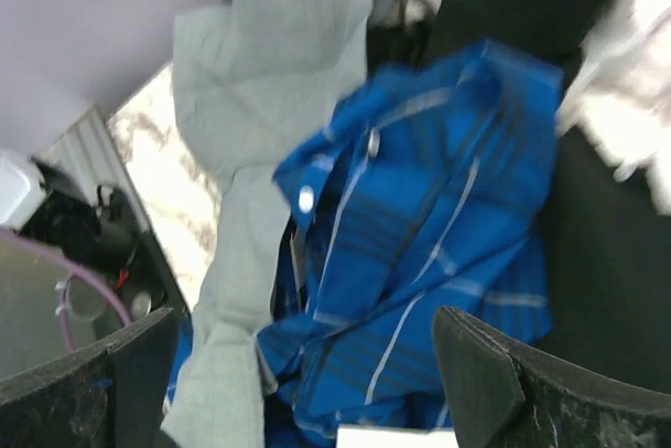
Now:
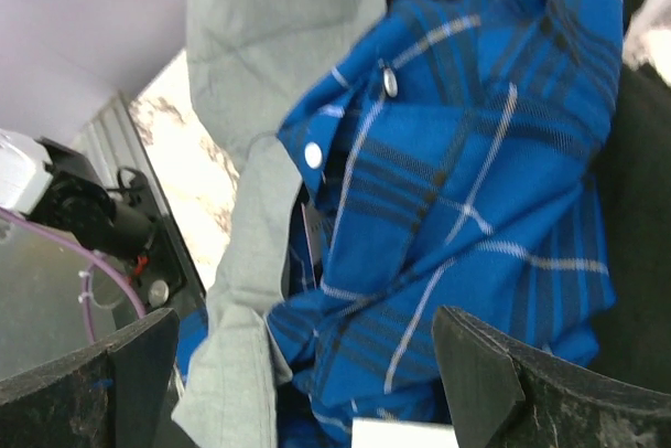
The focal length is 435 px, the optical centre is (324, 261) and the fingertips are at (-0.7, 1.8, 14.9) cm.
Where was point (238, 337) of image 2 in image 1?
[228, 353]
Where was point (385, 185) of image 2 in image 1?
[368, 230]
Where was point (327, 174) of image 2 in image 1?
[317, 213]
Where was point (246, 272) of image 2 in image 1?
[233, 292]
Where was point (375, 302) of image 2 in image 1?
[356, 327]
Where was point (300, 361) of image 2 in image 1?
[286, 374]
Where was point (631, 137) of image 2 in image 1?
[562, 197]
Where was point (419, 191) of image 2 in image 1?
[396, 237]
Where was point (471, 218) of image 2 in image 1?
[437, 261]
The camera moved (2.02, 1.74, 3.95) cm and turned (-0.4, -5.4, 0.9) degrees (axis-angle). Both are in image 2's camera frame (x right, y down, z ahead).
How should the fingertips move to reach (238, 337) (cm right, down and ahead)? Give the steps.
Match in image 1: (228, 353)
Lens distortion: small
Corrected for the turn = (228, 353) rotated by (0.4, 5.4, -0.9) degrees = (272, 350)
Shift in x = 272 − 238 = 34 px
Pixels from centre = 272 − 324 = -52 px
Depth = (focal length × move right − pixels from centre × move ahead) / shift = (435 × 2.02 − (-52) × 3.95) / 34 = (878.7 − (-205.4)) / 34 = 1084.1 / 34 = 31.9 cm
Right of the camera = (x − centre x) × depth / focal length = (238 − 324) × 31.9 / 435 = -6.3 cm
Down from the camera = (y − centre y) × depth / focal length = (337 − 261) × 31.9 / 435 = 5.6 cm
Offset = (right, down, depth) − fingertips = (-6.3, 5.6, 31.9) − (-0.7, 1.8, 14.9) = (-5.6, 3.8, 17.0) cm
Between the fingers? no
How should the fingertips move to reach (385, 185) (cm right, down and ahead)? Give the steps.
Match in image 1: (368, 230)
Lens distortion: small
Corrected for the turn = (368, 230) rotated by (0.4, 5.4, -0.9) degrees = (409, 225)
Shift in y = 225 − 185 = 40 px
Pixels from centre = 225 − 261 = -36 px
Depth = (focal length × move down − pixels from centre × move ahead) / shift = (435 × 1.74 − (-36) × 3.95) / 40 = (756.9 − (-142.2)) / 40 = 899.1 / 40 = 22.5 cm
Right of the camera = (x − centre x) × depth / focal length = (385 − 324) × 22.5 / 435 = 3.2 cm
Down from the camera = (y − centre y) × depth / focal length = (185 − 261) × 22.5 / 435 = -3.9 cm
Offset = (right, down, depth) − fingertips = (3.2, -3.9, 22.5) − (-0.7, 1.8, 14.9) = (3.9, -5.7, 7.6) cm
Between the fingers? no
